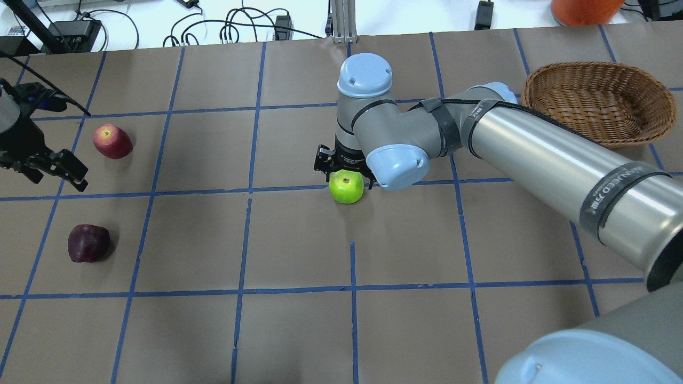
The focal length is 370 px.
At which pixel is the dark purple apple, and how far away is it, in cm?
(87, 242), 79.0 cm
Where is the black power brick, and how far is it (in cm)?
(281, 34), 116.8 cm
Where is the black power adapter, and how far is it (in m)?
(484, 16), 1.157 m
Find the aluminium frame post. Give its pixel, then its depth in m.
(344, 29), 1.026 m
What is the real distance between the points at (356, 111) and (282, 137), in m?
0.454
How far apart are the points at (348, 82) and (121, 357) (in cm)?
70.1
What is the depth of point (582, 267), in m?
0.778
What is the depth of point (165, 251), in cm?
84.0
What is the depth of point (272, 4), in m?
1.275
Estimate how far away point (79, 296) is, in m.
0.809
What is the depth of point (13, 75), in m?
1.095
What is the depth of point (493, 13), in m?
1.169
